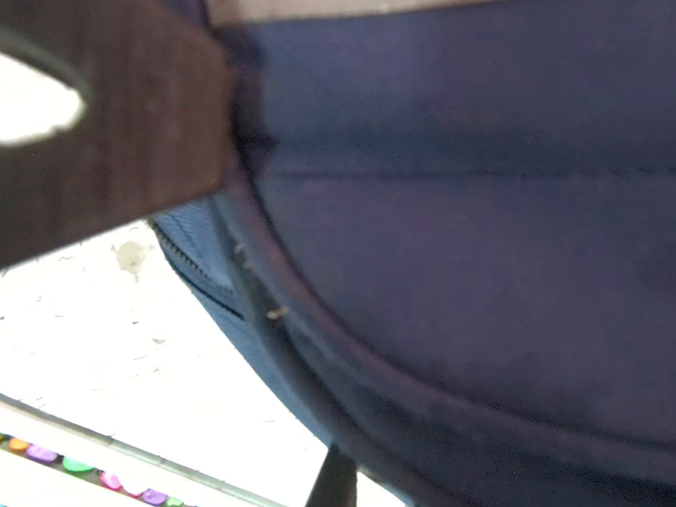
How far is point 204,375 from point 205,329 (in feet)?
0.063

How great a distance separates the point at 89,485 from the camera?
187mm

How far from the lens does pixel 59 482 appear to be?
0.614 feet

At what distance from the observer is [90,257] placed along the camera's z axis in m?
0.164

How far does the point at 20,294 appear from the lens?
0.168 metres

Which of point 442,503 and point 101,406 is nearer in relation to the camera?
point 442,503

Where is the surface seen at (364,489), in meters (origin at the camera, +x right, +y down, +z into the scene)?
(0.014, 0.101, 0.186)

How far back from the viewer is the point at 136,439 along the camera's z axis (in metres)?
0.182

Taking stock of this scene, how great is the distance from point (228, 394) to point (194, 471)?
0.126 ft

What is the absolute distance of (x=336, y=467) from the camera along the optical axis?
8.0 cm

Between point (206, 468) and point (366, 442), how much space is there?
139 millimetres

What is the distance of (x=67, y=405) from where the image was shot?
0.588 feet

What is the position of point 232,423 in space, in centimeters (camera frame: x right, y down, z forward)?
(-4.4, 6.8, 17.9)

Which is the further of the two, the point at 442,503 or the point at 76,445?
the point at 76,445

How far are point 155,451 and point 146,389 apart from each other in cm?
2.7

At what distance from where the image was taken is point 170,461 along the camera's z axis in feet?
0.607
